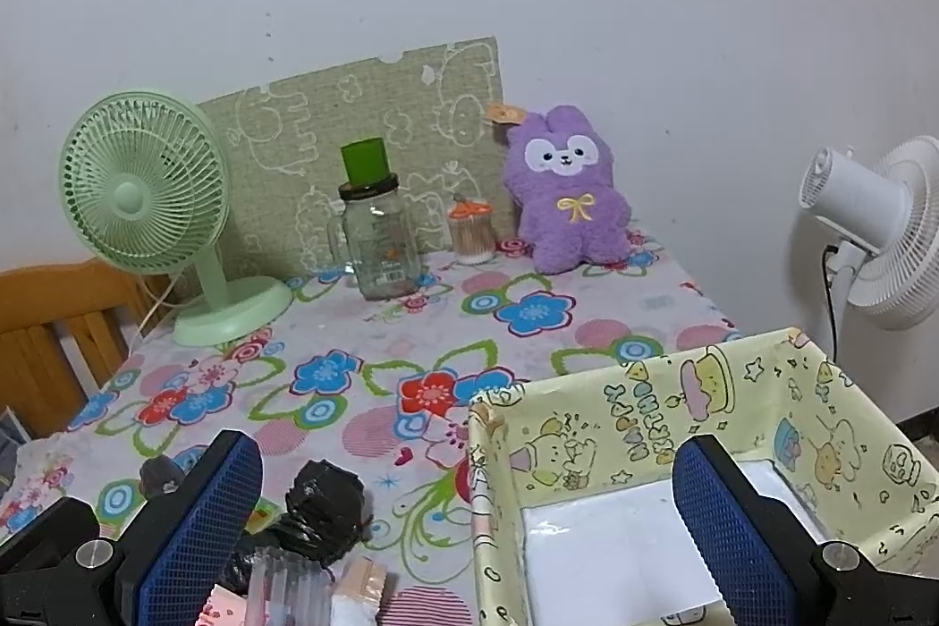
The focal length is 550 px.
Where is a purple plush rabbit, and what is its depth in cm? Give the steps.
Pixel: (557, 165)
Edges: (521, 203), (612, 177)
Apparent size = √((612 - 521)² + (203 - 177)²) = 95 px
Actual size ≈ 11.8 cm
Distance = focal length · actual size / apparent size = 550 · 11.8 / 95 = 68.3 cm
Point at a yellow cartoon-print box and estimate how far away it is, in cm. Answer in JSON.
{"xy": [577, 435], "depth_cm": 28.9}
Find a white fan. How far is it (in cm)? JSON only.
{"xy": [905, 218], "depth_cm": 56.8}
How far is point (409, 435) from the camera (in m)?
0.417
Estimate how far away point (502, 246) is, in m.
0.756
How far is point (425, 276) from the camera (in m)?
0.707
